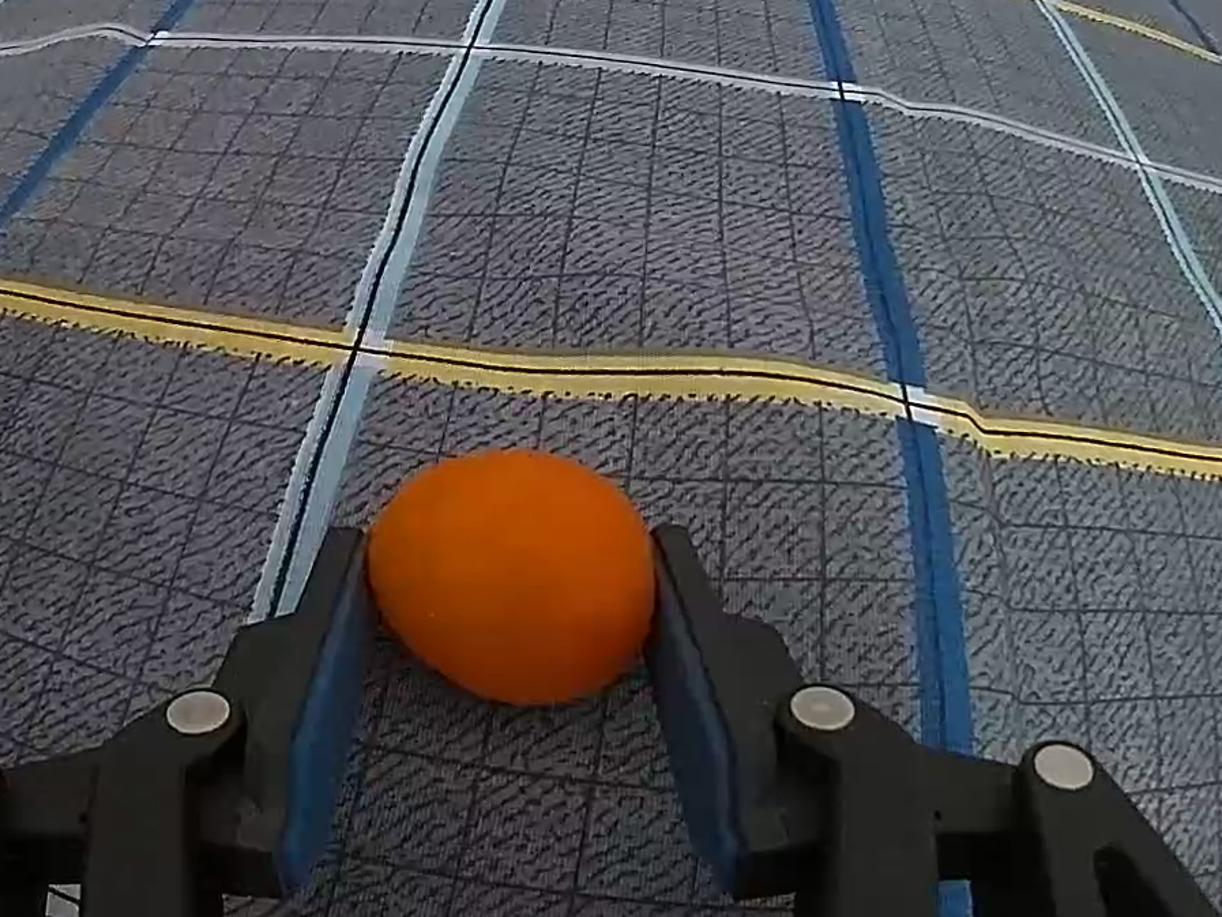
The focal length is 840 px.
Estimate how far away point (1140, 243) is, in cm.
17.3
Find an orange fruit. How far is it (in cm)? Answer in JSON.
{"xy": [514, 575], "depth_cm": 9.5}
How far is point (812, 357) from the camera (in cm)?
15.1
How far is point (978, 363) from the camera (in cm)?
14.9
